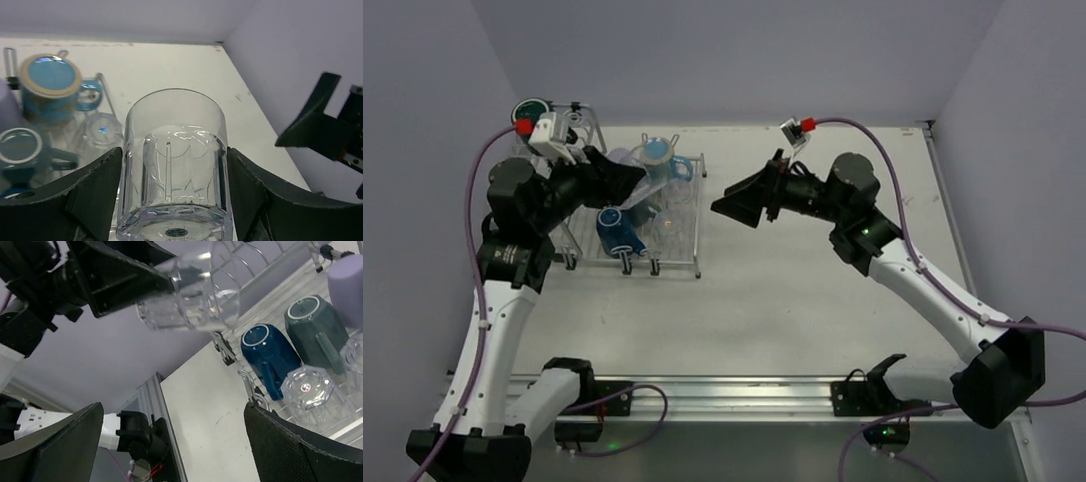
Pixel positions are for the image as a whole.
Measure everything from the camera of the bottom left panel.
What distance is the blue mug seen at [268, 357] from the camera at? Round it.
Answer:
40 centimeters
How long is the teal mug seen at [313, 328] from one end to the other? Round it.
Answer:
13 centimeters
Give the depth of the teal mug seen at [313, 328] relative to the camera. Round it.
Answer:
37 centimeters
